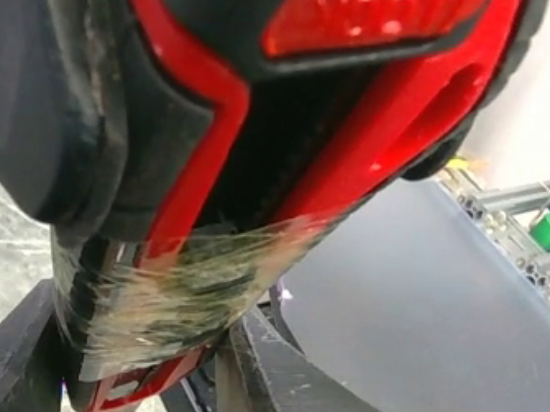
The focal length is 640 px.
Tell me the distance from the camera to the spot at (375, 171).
Its depth is about 6.8 cm.
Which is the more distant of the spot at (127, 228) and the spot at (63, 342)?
The spot at (63, 342) is the more distant one.
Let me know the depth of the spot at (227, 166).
6.2 cm or so.
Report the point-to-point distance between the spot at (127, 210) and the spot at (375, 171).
Best guess: 2.5 cm.
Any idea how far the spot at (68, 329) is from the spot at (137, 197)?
About 4.6 cm.
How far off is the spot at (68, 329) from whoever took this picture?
Roughly 9.6 cm from the viewpoint.
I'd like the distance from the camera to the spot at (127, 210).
About 6.1 cm from the camera.
